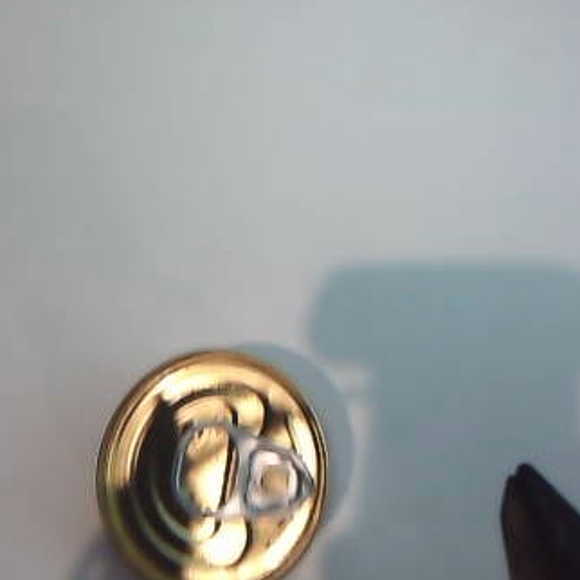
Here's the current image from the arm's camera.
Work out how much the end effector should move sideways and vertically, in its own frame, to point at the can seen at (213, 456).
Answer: left by 0.008 metres, down by 0.072 metres
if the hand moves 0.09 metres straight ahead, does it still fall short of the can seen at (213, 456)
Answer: nope
